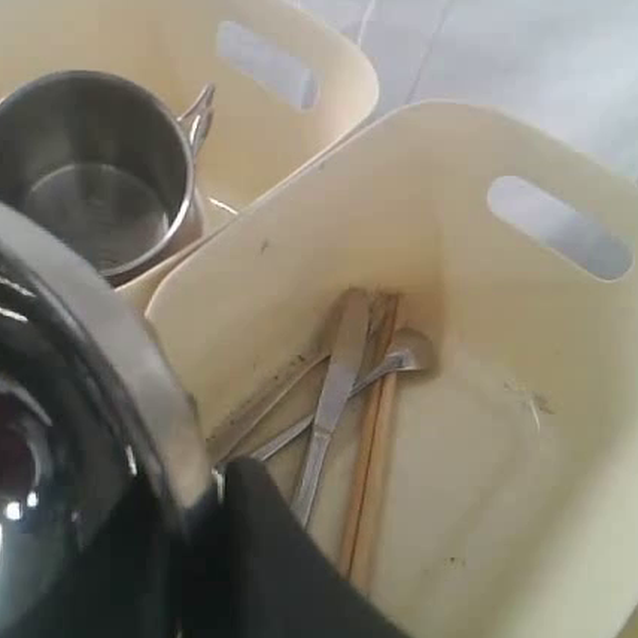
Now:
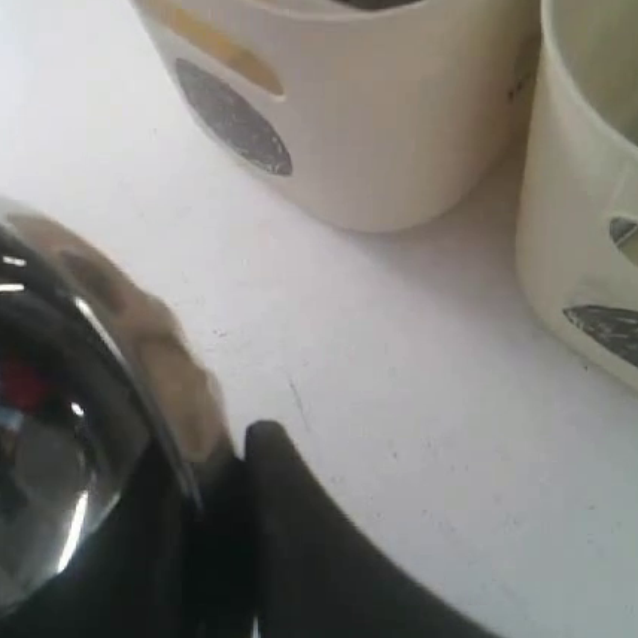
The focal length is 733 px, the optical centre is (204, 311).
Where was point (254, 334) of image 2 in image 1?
out of view
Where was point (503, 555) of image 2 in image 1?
out of view
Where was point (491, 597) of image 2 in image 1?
out of view
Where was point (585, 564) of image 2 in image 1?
out of view
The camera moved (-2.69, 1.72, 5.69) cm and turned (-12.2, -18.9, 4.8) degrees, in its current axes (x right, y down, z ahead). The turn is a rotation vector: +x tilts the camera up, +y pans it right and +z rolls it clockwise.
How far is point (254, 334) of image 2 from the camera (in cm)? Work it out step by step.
In image 1: out of view, so can't triangulate
Estimated depth ~ 34.2 cm
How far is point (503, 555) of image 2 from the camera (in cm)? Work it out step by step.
In image 1: out of view, so can't triangulate
Estimated depth ~ 28.0 cm
